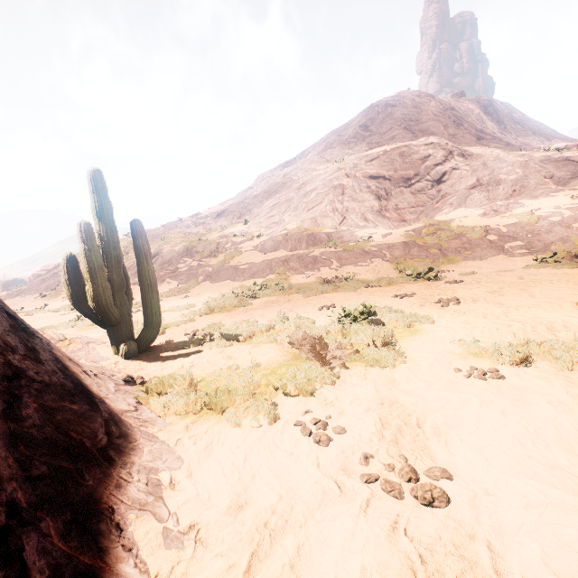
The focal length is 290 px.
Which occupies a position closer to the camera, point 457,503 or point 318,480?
point 457,503

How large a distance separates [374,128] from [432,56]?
59410 mm

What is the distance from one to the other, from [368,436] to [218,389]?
202 centimetres

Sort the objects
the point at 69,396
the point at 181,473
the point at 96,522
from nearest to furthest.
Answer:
the point at 96,522, the point at 181,473, the point at 69,396

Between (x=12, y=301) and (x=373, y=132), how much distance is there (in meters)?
45.0

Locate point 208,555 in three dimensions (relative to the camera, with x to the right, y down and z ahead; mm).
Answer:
(-519, 1713, 1855)

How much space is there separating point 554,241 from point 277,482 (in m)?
17.4

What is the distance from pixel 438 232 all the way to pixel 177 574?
18778mm

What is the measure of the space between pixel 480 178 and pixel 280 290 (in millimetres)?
18140

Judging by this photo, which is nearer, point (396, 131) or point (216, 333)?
point (216, 333)

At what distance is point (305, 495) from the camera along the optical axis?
88.3 inches

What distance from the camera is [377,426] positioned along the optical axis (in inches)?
115

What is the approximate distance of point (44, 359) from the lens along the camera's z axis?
3.09 m

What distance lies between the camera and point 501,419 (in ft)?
9.68

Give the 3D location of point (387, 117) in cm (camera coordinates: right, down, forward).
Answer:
(1304, -2256, 3809)

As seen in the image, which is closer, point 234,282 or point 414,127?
point 234,282

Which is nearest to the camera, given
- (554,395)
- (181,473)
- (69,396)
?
(181,473)

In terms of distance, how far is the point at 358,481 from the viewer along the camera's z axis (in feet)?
7.37

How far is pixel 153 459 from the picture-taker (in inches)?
106

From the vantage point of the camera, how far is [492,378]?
3.81 m

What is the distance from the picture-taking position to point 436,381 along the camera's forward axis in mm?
3881

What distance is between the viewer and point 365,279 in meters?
14.4

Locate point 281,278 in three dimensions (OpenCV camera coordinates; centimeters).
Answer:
(-45, -61, 1684)
